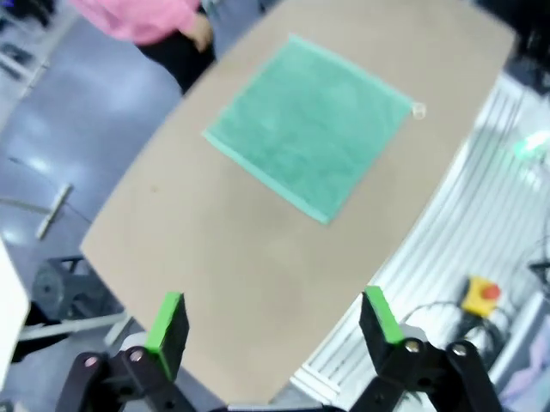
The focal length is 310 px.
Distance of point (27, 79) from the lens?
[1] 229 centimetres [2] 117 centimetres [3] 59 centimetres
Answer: [1] 229 centimetres
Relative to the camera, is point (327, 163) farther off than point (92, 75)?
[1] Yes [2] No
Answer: [2] No
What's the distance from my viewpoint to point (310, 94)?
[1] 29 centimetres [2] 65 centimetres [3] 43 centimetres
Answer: [2] 65 centimetres
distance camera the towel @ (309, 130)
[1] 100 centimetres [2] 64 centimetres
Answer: [2] 64 centimetres
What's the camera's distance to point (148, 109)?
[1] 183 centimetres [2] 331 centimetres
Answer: [1] 183 centimetres
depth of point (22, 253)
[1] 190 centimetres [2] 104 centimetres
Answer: [1] 190 centimetres
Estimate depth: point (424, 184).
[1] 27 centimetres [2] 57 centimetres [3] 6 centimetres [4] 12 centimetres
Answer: [2] 57 centimetres
